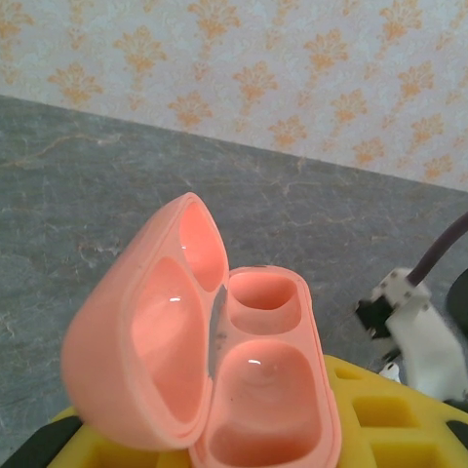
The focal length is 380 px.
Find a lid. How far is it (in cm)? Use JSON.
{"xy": [137, 382], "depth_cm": 4.9}
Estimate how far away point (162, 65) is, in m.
0.462
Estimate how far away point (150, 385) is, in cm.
5.0
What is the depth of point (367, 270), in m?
0.485
